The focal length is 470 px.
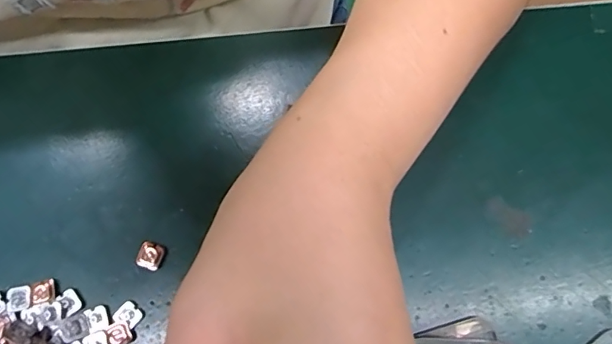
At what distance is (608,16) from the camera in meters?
0.230

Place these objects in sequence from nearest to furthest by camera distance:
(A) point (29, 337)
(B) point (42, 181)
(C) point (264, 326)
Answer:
(C) point (264, 326) → (A) point (29, 337) → (B) point (42, 181)

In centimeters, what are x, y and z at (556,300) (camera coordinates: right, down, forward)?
(10.8, 5.5, 20.1)

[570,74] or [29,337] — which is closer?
[29,337]

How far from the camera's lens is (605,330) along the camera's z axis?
199mm

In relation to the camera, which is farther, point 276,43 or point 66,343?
point 276,43

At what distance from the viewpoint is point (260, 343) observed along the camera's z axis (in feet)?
0.361

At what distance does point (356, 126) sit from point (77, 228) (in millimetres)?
141

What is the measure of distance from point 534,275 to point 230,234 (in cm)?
14.5

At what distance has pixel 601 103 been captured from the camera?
0.722ft

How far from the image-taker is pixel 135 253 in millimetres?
205

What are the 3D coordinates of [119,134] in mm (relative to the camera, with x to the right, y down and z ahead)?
(-89, -18, 222)

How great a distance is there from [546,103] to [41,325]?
0.809 feet

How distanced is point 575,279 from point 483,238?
0.136 ft

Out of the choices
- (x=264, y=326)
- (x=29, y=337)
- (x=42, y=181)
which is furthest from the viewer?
(x=42, y=181)

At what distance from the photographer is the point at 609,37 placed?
22.8 centimetres

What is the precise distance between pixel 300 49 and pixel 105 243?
0.424 ft

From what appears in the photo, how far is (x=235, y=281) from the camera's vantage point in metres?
0.117

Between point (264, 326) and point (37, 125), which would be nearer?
point (264, 326)

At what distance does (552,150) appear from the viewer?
21.7cm

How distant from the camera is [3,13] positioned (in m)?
0.216

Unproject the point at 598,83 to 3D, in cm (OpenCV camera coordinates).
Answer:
(13.9, -4.2, 22.3)

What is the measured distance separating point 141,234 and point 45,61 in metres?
0.097
